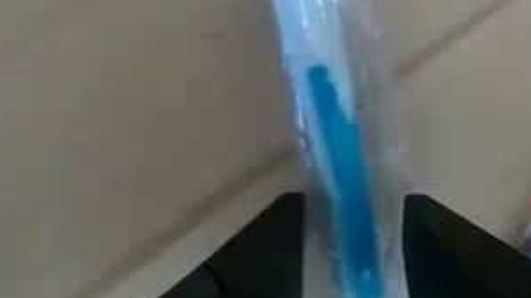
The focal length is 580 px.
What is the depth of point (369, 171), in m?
0.106
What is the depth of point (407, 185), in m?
0.110
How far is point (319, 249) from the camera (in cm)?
10.8
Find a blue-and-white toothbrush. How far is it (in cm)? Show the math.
Pixel: (324, 75)
Edge pixels: (295, 121), (354, 106)
Span in pixels = sqrt((354 - 295)^2 + (121 - 106)^2) = 61 px
True span ≈ 1.1 cm
Depth = focal length * true span / span in pixels = 580 * 1.1 / 61 = 10.5 cm
